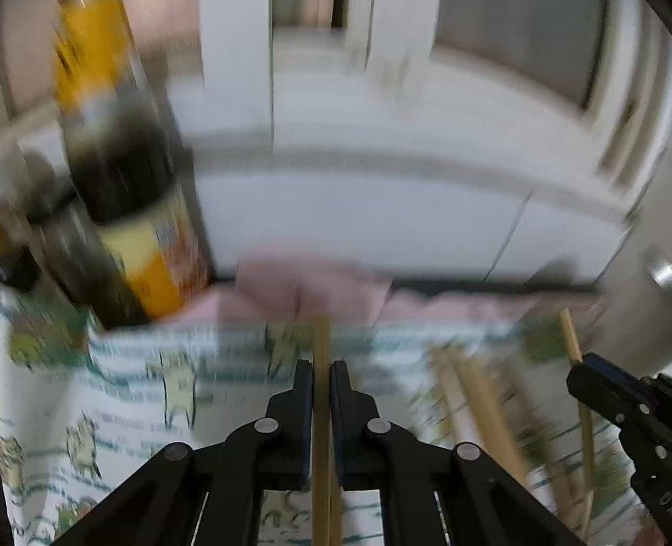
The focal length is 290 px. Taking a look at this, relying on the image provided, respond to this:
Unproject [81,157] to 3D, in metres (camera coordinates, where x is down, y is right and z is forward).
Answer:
(-0.054, -0.110, 0.085)

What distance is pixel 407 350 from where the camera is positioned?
0.605 feet

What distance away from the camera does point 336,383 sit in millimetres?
99

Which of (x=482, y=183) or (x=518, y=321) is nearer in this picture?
(x=482, y=183)

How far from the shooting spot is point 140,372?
134 millimetres

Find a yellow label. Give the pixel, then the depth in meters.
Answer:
(133,249), 0.126 meters

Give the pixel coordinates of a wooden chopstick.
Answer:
[321,337]

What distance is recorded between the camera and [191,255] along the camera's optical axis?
0.16m

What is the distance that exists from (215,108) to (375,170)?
0.10 metres

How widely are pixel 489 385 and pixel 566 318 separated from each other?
0.443 ft

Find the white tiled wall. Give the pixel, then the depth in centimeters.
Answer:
(366, 218), 19.8 centimeters

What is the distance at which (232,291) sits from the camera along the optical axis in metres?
0.17

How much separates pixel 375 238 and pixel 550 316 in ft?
0.60

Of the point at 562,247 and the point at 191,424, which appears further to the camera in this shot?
the point at 562,247

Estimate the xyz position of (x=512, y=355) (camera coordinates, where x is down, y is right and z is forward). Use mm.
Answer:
(61, 137, 190)

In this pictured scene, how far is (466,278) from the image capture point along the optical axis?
24.7 cm

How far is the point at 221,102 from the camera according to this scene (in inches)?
5.41

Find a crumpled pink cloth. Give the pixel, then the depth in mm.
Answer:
(313,284), 188 mm

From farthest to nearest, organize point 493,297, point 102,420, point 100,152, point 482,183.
point 493,297 > point 482,183 > point 102,420 > point 100,152

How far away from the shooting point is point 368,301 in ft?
0.65

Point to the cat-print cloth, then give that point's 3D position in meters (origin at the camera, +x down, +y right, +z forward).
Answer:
(138, 404), at (0.078, -0.118, 0.133)

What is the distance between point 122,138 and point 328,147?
12.1cm
